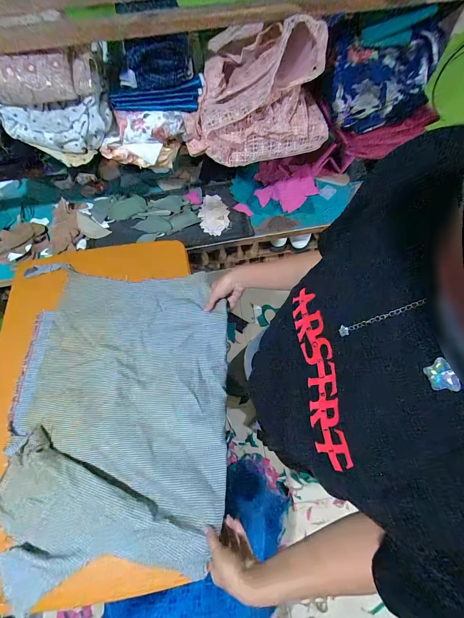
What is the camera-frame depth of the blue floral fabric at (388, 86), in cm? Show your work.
Opposite edges: (335, 47), (444, 47)
Actual size across the line of sight ≈ 23.7 cm
Size in the image = 444 - 335 = 109 px
Focal length ≈ 270 px
Distance from the camera = focal length · actual size / size in the image = 270 · 23.7 / 109 = 58.7 cm
